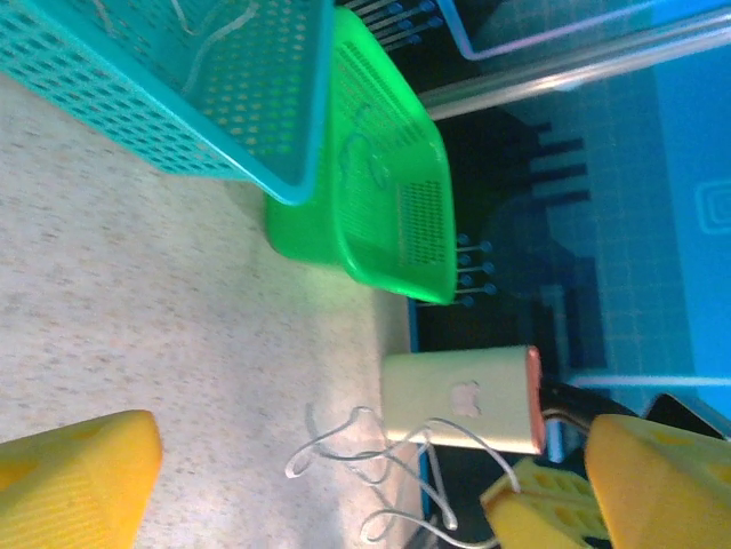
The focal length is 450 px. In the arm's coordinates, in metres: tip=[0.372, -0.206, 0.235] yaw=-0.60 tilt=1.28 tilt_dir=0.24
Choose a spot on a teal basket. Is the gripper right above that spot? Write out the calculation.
Teal basket: at (115, 62)
Where the gripper would land: left of the picture
Error right in the picture: about -0.005 m (measured parallel to the ground, though from here the point appears right of the landing spot)
Error up in the picture: about 0.141 m
Picture right, in the arm's axes = (cos(yaw), sin(yaw)) = (cos(-0.60), sin(-0.60)) = (0.825, -0.565)
Picture up, in the arm's axes = (-sin(yaw), cos(yaw)) = (0.565, 0.825)
Move = error right * picture right + error up * picture up = -0.005 * (0.825, -0.565) + 0.141 * (0.565, 0.825) = (0.076, 0.119) m
Goal = tip + move = (0.372, -0.206) + (0.076, 0.119) = (0.448, -0.087) m
Distance to move = sqrt(0.076^2 + 0.119^2) = 0.141 m
Lined up (within 0.02 m)? 0.141 >= 0.02, so no
